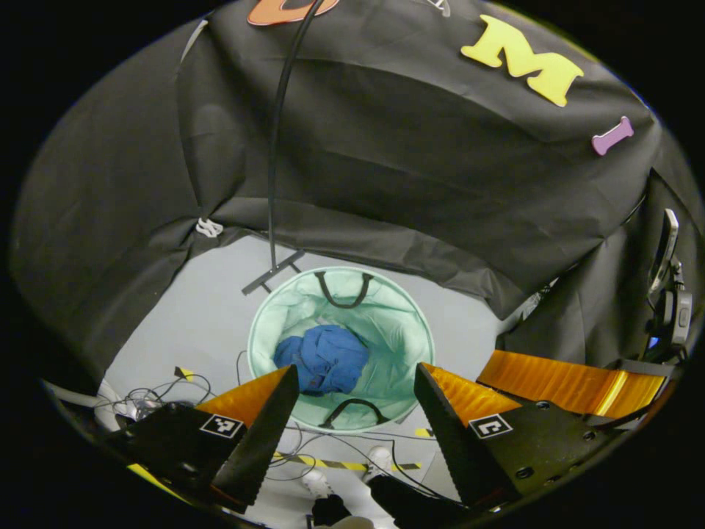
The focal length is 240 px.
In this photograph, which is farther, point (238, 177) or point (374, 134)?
point (238, 177)

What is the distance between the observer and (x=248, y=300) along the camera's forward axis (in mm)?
755

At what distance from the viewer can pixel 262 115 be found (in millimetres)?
533

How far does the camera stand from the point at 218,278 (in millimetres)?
765

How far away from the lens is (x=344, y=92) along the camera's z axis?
0.44 metres

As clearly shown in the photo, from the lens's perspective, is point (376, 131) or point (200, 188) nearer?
point (376, 131)

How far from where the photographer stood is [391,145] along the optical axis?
57.6 centimetres

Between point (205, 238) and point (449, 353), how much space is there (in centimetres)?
108.0

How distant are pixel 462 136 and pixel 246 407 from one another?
28.43 inches

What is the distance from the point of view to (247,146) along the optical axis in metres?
0.63

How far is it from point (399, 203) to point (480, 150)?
1.093ft

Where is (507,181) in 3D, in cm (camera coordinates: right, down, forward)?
(48.2, -30.2, 57.9)

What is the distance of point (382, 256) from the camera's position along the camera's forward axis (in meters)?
0.93

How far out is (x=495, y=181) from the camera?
0.59 m

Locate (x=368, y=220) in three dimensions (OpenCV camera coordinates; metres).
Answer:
(0.058, -0.185, 0.860)

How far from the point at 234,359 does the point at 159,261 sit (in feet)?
1.69

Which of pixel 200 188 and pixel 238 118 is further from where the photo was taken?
pixel 200 188
